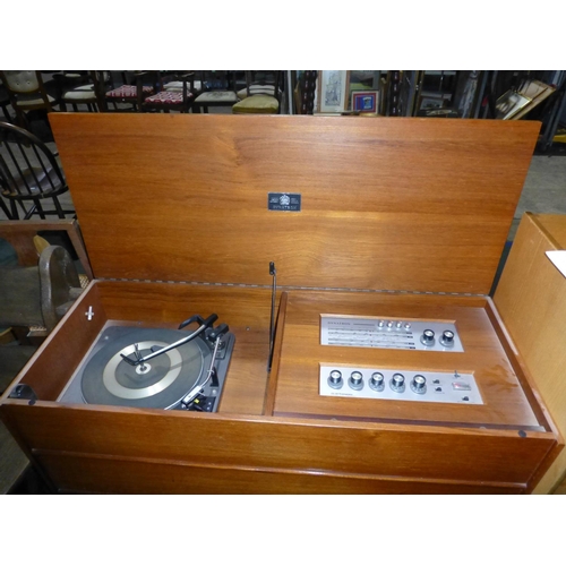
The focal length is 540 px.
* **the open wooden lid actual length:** 971 millimetres
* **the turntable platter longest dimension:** 288 millimetres
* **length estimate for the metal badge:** 73 millimetres
